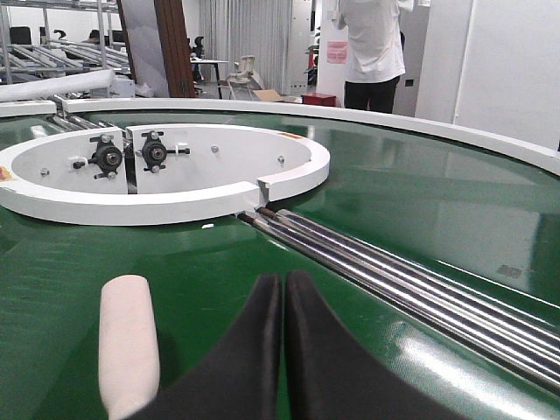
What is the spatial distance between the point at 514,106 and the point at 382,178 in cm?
270.2

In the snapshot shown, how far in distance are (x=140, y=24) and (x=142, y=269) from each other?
1.874 m

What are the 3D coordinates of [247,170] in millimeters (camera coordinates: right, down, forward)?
(-85, -67, 1122)

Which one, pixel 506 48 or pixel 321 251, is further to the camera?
pixel 506 48

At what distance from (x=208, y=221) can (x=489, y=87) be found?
3.150 metres

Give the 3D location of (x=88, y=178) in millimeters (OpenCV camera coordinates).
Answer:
(-433, -41, 983)

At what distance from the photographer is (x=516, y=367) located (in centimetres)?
36.5

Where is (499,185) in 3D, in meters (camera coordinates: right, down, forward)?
(0.431, -0.022, 0.853)

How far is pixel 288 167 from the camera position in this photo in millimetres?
1038

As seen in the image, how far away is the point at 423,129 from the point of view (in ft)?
4.369

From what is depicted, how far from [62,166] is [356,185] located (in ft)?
2.020

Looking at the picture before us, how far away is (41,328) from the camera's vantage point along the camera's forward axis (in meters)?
0.391

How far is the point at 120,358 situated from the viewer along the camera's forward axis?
0.911 feet

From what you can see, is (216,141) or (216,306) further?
(216,141)

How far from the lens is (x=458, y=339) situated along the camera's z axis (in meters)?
0.399

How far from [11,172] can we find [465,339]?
68.2 cm

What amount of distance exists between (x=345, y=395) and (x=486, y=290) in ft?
1.559

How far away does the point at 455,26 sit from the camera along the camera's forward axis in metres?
3.272

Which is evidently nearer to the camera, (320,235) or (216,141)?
(320,235)

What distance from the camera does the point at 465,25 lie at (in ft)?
10.543

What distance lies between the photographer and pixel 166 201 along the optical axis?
1.965 feet

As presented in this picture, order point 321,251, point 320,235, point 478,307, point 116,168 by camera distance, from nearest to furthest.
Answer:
point 478,307, point 321,251, point 320,235, point 116,168

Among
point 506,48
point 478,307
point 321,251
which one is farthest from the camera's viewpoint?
point 506,48
